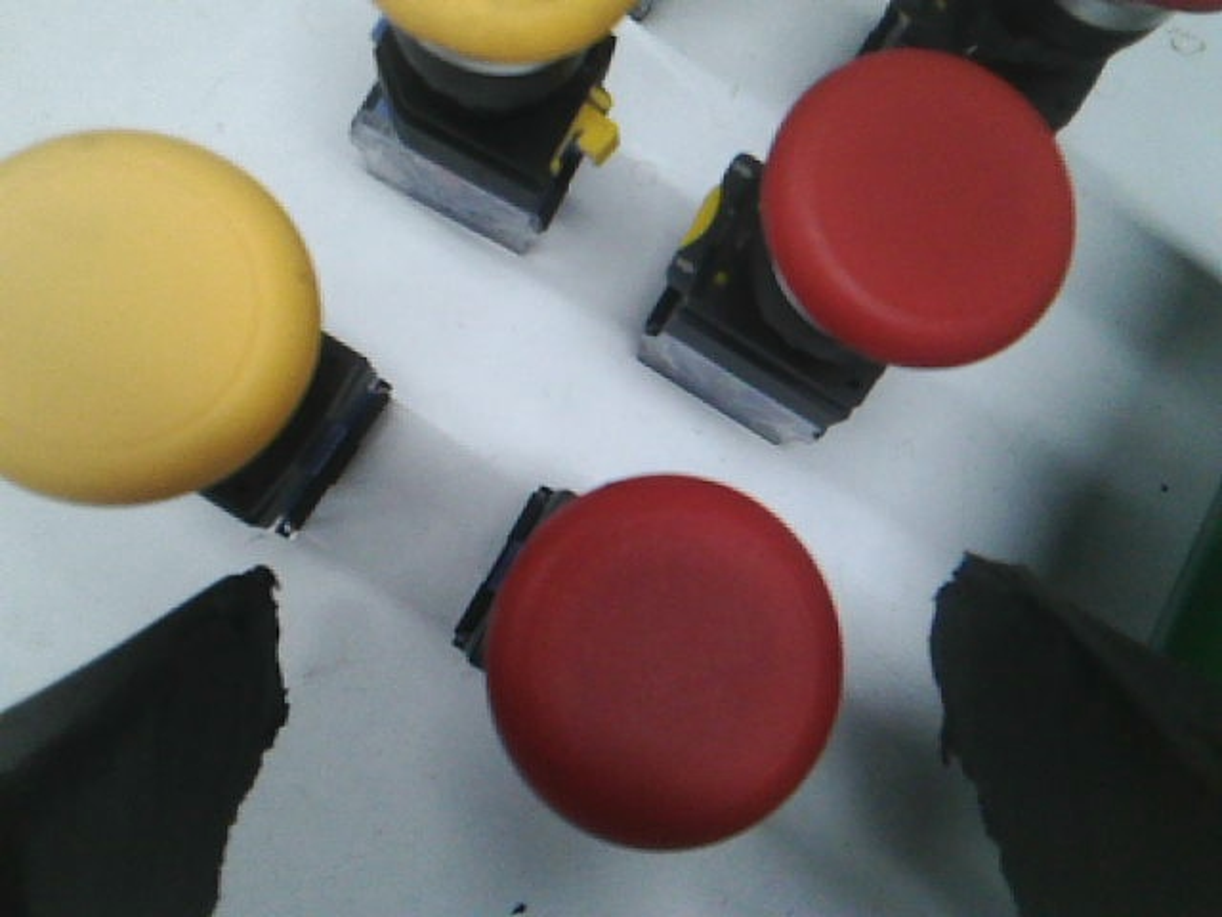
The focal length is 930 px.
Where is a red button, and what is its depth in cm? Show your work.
Location: (663, 660)
Edges: (642, 477), (685, 845)
Size in the image = √((685 - 642)² + (845 - 477)²) = 371 px
Actual size ≈ 3.7 cm
Depth = focal length · actual size / size in the image = 930 · 3.7 / 371 = 9.3 cm
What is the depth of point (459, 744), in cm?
16.4
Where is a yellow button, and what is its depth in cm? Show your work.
Location: (163, 325)
Edges: (160, 136), (160, 497)
Size in the image = 497 - 136 = 361 px
Actual size ≈ 3.7 cm
Depth = focal length · actual size / size in the image = 930 · 3.7 / 361 = 9.5 cm
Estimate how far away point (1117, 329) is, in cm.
19.5
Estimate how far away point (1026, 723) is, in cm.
8.8
